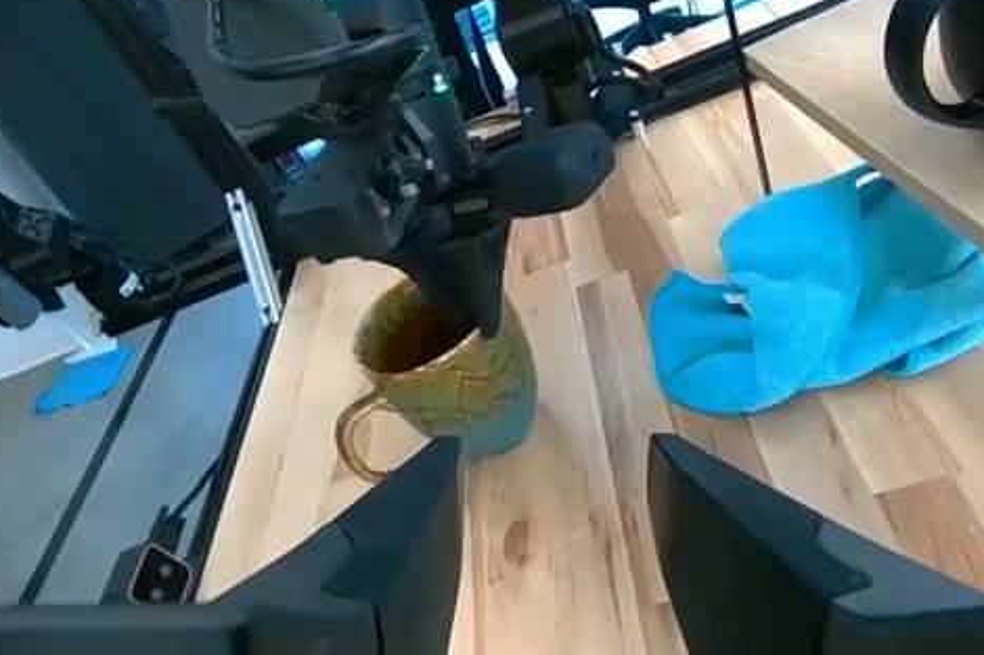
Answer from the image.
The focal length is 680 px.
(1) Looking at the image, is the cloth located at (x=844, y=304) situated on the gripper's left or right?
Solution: right
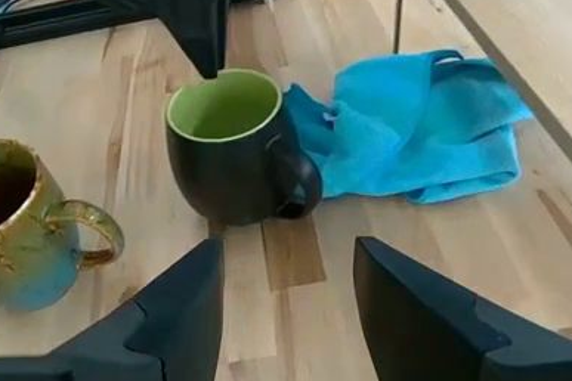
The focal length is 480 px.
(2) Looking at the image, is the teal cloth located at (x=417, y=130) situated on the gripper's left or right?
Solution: right
